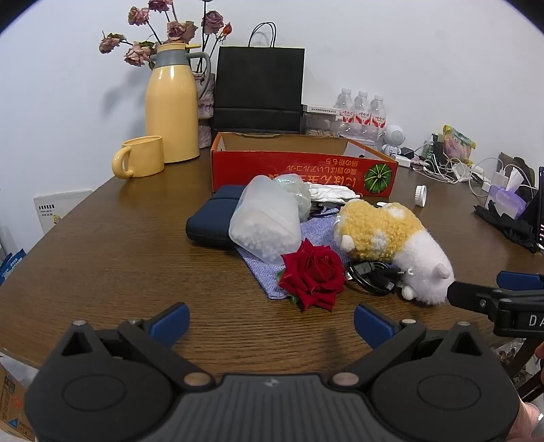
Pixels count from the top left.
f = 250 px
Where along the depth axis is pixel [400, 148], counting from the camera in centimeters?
Pixel [400, 148] sits about 83.1 cm away.

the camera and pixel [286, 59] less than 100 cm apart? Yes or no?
yes

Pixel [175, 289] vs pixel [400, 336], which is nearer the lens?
The nearer one is pixel [400, 336].

